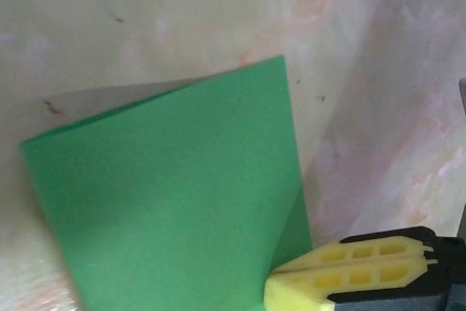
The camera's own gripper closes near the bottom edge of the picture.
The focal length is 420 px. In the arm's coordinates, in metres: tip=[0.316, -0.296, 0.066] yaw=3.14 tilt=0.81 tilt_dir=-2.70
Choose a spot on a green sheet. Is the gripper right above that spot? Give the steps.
Green sheet: at (169, 193)
Spot straight below the gripper: (151, 245)
Error right in the image: about 0.007 m
Error up in the image: about 0.016 m
Image right, in the arm's axes = (cos(yaw), sin(yaw)) = (cos(3.14), sin(3.14)) = (-1.000, 0.002)
Image up, in the arm's axes = (-sin(yaw), cos(yaw)) = (-0.002, -1.000)
Move = error right * image right + error up * image up = 0.007 * (-1.000, 0.002) + 0.016 * (-0.002, -1.000) = (-0.007, -0.016) m
Goal = tip + move = (0.316, -0.296) + (-0.007, -0.016) = (0.309, -0.312) m
Distance to move = sqrt((-0.007)^2 + (-0.016)^2) = 0.017 m
Lined up (within 0.02 m)? 0.017 < 0.02, so yes
